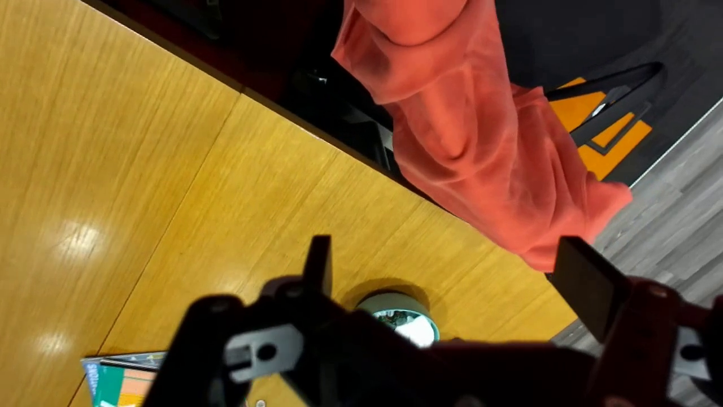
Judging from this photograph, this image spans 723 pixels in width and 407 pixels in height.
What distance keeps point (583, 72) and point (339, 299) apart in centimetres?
66.5

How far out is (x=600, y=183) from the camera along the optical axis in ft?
1.73

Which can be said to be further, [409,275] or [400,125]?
[409,275]

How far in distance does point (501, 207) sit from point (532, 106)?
271 mm

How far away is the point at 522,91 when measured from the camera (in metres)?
0.67

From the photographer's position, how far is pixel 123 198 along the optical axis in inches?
23.79

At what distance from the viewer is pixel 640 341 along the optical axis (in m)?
0.09

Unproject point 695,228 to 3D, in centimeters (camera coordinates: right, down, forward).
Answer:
(152.2, 10.8, 190.9)

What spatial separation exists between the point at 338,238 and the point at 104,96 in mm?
373

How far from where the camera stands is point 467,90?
1.337 ft

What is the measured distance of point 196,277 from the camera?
700 millimetres

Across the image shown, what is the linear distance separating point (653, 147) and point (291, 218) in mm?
1505

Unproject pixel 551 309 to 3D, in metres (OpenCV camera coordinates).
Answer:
(0.365, 0.205, 0.812)

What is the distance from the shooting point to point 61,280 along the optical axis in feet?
2.25

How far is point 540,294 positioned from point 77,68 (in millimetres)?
809

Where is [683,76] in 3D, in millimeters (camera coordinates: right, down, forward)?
(1076, -432, 1399)

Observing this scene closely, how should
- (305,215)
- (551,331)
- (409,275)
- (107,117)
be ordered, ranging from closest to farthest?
(107,117) → (305,215) → (409,275) → (551,331)

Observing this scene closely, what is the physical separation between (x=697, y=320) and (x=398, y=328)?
0.66 metres

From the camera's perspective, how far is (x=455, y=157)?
0.41m

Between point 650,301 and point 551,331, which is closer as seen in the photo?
point 650,301

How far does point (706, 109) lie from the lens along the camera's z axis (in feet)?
4.86

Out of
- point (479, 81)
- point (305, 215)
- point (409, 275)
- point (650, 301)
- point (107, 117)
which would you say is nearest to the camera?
point (650, 301)

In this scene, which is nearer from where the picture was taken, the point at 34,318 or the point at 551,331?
the point at 34,318
